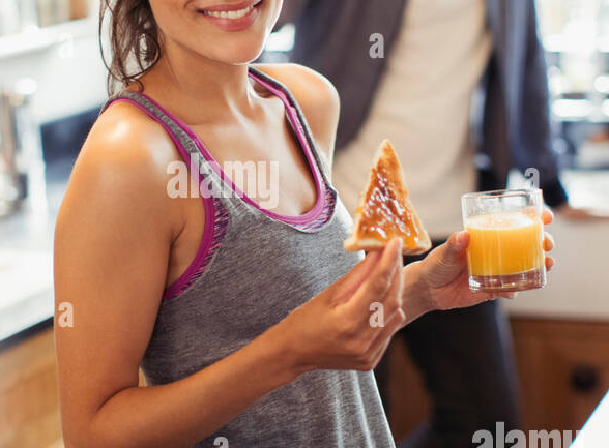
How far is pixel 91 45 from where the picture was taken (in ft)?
11.3

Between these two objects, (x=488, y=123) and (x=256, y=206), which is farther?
(x=488, y=123)

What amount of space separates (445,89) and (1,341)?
95cm

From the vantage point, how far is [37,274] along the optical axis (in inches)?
93.0

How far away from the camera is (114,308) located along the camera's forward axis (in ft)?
3.56

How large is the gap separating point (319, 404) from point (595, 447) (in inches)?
18.8

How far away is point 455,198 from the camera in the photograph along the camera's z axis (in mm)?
2528

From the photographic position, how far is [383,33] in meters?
2.44

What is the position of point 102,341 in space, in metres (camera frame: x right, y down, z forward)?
(-0.17, 0.10, 1.09)

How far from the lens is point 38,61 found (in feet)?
10.6

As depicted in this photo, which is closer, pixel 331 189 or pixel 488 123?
pixel 331 189

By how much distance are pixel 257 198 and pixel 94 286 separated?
0.20 metres

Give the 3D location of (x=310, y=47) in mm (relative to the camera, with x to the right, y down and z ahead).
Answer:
(10, -325, 2473)

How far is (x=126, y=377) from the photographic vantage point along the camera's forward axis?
3.66 feet

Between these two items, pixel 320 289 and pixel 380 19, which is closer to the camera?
pixel 320 289

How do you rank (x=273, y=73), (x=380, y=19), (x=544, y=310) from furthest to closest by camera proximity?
(x=544, y=310) → (x=380, y=19) → (x=273, y=73)

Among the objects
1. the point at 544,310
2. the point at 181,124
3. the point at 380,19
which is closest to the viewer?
the point at 181,124

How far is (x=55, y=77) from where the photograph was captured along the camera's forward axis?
129 inches

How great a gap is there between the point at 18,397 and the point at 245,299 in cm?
112

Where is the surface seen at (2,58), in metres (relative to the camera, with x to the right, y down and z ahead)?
(-0.70, -0.38, 3.07)

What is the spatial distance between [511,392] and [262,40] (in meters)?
1.52

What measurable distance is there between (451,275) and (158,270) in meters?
0.30

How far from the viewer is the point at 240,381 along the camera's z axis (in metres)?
1.08
